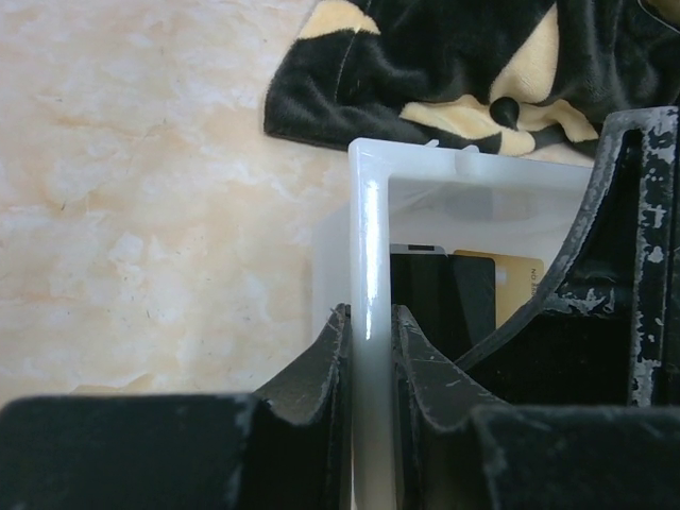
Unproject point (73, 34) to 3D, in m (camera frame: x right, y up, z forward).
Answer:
(-0.170, 0.142, 0.306)

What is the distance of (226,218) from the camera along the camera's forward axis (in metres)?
0.256

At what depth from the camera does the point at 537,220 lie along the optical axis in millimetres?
174

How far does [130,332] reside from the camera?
21.5 cm

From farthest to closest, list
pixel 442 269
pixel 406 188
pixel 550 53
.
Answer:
pixel 550 53
pixel 442 269
pixel 406 188

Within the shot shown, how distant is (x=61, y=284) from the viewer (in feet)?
0.722

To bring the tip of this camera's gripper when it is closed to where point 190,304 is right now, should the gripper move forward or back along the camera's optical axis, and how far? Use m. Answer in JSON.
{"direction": "forward", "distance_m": 0.078}

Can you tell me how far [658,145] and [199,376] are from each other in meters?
0.193

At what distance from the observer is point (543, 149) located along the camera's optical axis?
34.5 cm

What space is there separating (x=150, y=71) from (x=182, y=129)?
0.053 meters

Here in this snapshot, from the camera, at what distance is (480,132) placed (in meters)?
0.313

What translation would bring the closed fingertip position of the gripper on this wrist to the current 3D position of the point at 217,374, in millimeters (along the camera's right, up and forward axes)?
(-66, -35, 63)

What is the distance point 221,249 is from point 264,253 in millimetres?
22

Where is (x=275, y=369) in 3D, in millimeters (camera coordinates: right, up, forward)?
(-30, -54, 218)

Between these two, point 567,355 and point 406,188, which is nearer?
point 567,355

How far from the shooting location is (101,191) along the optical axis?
0.249m

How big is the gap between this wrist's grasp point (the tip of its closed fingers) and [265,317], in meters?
0.096

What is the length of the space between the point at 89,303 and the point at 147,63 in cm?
17.1

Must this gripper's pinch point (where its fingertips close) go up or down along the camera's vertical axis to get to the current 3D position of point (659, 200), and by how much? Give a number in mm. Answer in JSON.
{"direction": "up", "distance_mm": 30}

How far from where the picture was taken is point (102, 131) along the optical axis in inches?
10.62

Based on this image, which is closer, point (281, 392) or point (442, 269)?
point (281, 392)

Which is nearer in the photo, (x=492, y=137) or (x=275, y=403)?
(x=275, y=403)

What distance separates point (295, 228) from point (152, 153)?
9.3 centimetres

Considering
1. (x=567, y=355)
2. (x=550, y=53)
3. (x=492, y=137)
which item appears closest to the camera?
(x=567, y=355)

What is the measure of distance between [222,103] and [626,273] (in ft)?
0.873

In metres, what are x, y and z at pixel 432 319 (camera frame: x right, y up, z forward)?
(0.035, -0.024, 0.168)

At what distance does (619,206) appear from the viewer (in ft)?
0.315
